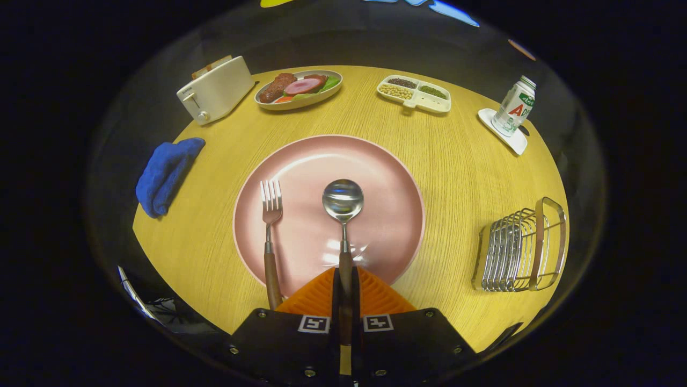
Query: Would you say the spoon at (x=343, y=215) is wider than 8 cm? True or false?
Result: False
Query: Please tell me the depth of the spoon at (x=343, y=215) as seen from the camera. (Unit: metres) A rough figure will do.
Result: 0.18
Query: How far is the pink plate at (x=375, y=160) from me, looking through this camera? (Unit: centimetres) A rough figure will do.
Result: 21
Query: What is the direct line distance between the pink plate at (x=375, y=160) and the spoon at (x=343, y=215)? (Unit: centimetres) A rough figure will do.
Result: 9
